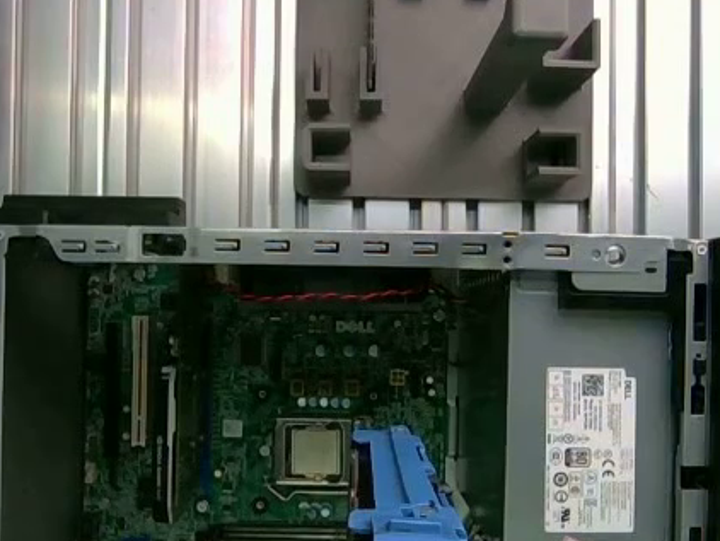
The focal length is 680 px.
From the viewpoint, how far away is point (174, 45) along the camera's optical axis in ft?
1.585

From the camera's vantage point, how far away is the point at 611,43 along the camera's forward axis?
1.601 ft

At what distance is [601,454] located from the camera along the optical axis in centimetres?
31.0

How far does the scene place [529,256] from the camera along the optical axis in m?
0.304

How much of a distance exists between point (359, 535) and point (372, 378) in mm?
311

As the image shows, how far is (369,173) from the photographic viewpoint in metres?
0.470

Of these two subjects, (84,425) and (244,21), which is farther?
(244,21)

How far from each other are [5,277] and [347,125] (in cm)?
22.0

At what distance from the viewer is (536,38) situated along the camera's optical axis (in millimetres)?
341

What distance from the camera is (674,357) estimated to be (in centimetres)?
31.0

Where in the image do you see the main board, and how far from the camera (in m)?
(280, 410), 0.447 m

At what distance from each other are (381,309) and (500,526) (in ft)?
0.614

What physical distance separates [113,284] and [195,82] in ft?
0.497

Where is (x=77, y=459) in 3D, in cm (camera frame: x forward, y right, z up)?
(43.5, -18.6, -12.4)

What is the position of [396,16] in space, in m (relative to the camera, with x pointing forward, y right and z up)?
(0.477, 0.025, 0.175)

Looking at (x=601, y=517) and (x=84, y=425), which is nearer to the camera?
(x=601, y=517)

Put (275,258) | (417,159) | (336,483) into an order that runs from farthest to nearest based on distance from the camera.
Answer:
(417,159)
(336,483)
(275,258)

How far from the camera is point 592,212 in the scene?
0.478 m
